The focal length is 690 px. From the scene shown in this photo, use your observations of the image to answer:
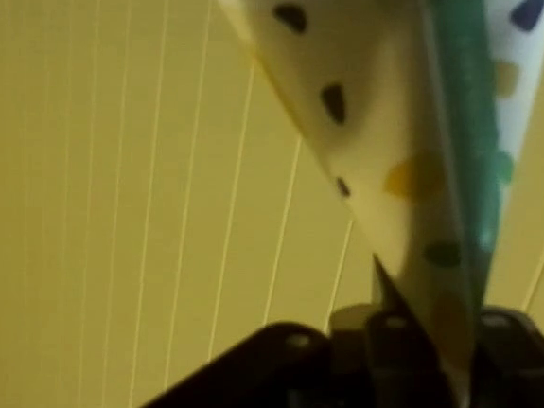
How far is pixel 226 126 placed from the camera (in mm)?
693

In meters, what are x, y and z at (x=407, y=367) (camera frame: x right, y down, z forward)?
(0.021, 0.025, 0.106)

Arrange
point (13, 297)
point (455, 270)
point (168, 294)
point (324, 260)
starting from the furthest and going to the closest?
point (13, 297)
point (168, 294)
point (324, 260)
point (455, 270)

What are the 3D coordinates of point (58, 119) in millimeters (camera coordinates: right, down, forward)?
(-302, -119, 990)

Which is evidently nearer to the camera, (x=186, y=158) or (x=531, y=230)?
(x=531, y=230)

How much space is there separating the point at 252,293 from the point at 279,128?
0.180 meters

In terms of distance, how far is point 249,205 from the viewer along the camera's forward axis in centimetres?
68.9

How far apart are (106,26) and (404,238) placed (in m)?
0.782

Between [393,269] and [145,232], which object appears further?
[145,232]

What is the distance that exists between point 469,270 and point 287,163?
0.513m

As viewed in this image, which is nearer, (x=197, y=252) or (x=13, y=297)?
(x=197, y=252)

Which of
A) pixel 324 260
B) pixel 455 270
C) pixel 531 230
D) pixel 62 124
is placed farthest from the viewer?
pixel 62 124

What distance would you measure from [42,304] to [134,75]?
0.528m

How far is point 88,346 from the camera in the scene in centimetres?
105.2

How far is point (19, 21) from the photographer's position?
1.029m

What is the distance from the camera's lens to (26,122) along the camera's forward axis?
1081mm

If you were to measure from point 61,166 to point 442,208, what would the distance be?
95.8cm

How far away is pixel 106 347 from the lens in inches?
39.51

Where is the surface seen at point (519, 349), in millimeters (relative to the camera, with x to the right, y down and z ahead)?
(42, 25, 118)

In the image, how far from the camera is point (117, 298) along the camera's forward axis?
0.944m

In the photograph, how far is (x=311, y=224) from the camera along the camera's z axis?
61.9 cm

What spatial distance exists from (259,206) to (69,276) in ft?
1.637

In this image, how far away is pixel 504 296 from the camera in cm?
47.3
